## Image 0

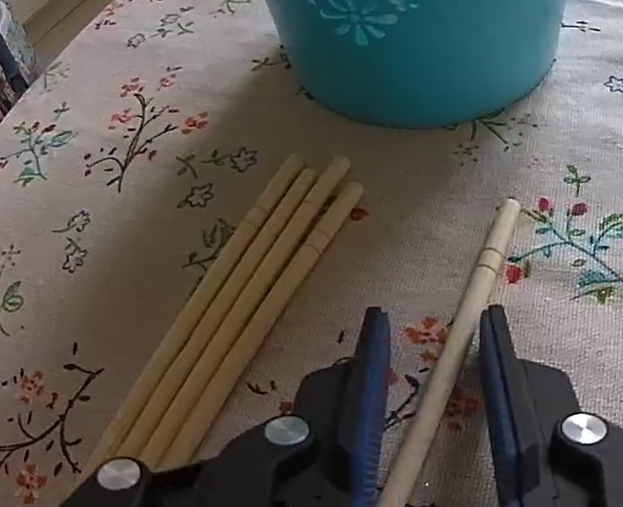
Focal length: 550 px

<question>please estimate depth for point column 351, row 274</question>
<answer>~5.7 inches</answer>
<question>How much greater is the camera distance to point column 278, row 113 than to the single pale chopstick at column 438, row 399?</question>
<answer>~2.5 inches</answer>
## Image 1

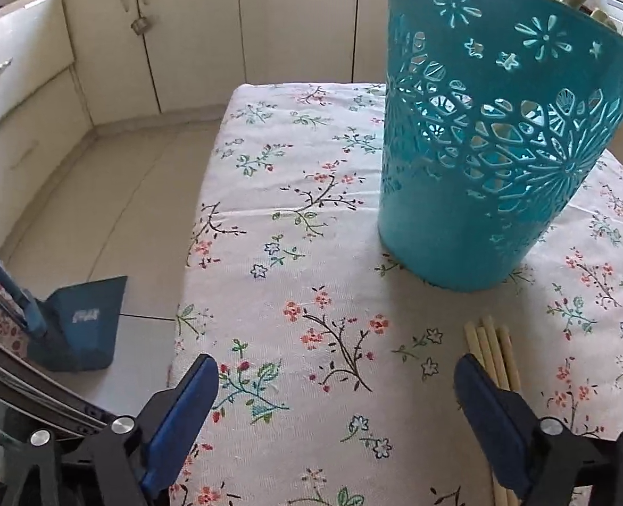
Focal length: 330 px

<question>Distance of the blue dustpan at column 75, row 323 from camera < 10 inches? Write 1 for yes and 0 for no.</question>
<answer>0</answer>
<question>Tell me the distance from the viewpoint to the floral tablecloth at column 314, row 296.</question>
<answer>~6.9 inches</answer>
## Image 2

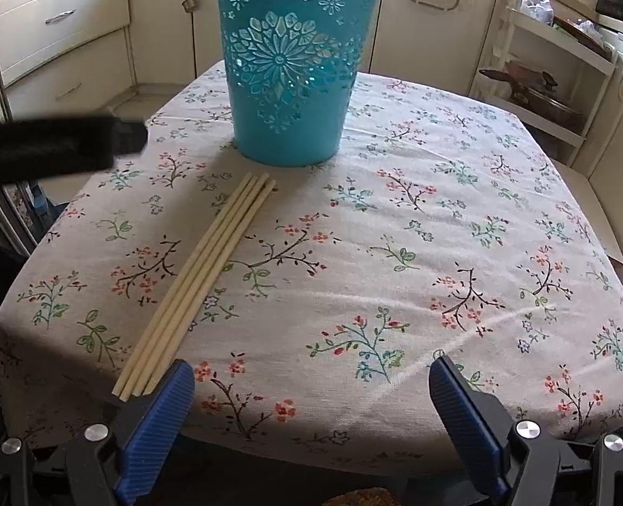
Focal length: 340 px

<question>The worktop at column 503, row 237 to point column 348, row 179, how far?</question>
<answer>~5.5 inches</answer>
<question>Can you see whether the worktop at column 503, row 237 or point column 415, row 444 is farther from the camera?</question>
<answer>The worktop at column 503, row 237</answer>
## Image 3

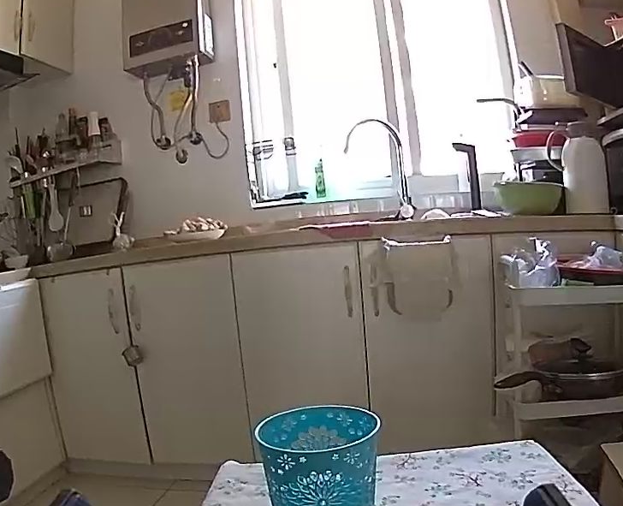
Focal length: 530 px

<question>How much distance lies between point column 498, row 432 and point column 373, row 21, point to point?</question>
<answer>~64.4 inches</answer>
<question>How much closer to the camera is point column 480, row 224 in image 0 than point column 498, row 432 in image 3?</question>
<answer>47.9 inches</answer>
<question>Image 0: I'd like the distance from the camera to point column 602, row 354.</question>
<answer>~4.6 inches</answer>
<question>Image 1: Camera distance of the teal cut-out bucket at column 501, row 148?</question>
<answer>~3.9 inches</answer>
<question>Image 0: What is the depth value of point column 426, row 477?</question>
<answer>~4.4 inches</answer>
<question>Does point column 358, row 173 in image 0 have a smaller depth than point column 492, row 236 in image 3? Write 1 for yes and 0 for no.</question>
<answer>1</answer>
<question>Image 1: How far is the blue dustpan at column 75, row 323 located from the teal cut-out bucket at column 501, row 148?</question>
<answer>~32.1 inches</answer>
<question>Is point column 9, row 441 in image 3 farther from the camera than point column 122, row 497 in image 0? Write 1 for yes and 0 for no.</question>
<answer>1</answer>
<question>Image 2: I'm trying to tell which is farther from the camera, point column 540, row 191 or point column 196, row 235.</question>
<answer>Point column 540, row 191</answer>
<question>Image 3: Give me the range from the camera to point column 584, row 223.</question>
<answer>~52.7 inches</answer>
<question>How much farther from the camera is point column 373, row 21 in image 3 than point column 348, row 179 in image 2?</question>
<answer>69.3 inches</answer>
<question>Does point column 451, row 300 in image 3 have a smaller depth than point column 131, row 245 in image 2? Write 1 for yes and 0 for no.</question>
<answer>0</answer>
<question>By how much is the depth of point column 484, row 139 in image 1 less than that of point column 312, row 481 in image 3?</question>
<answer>14.2 inches</answer>
